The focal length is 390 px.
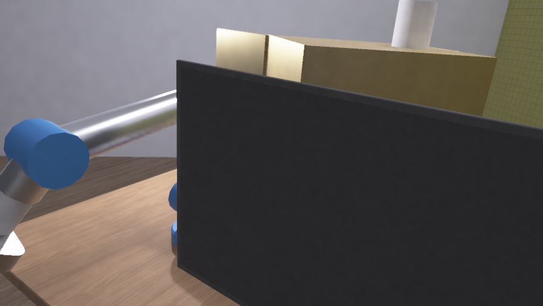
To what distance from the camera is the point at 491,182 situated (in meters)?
0.363

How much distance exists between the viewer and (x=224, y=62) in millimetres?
1198

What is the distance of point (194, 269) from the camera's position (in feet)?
2.205

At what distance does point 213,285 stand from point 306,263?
0.209m

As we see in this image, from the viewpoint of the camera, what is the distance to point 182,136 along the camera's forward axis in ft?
2.006

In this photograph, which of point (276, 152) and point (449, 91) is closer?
point (276, 152)

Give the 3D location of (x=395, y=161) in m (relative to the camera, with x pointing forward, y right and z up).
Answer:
(0.414, 0.133, -0.009)

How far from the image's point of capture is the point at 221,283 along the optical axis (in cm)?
63.7

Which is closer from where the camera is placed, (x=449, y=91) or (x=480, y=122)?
(x=480, y=122)

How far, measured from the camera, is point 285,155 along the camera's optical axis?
499 mm

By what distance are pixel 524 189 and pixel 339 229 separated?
20.2 cm

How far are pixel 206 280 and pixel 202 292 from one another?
0.373 feet

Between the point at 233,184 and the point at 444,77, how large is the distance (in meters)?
0.569

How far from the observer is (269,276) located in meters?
0.567

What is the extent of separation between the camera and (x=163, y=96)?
2.350 ft

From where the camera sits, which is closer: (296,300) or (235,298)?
(296,300)

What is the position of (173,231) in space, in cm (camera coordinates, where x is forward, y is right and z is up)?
(89.0, -22.6, -18.1)
